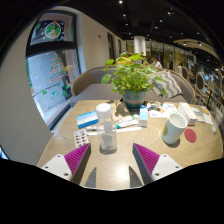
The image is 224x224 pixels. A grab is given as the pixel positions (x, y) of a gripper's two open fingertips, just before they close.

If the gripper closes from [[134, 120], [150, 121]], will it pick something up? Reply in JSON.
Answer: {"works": true}

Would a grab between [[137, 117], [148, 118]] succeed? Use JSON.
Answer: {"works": true}

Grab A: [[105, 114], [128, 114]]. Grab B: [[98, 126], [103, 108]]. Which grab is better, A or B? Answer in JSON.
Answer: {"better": "B", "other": "finger_hits_object"}

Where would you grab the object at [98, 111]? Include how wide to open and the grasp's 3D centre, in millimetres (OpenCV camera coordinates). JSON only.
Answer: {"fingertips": [[93, 124], [116, 110]], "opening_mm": 77, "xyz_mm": [-17, 15, 227]}

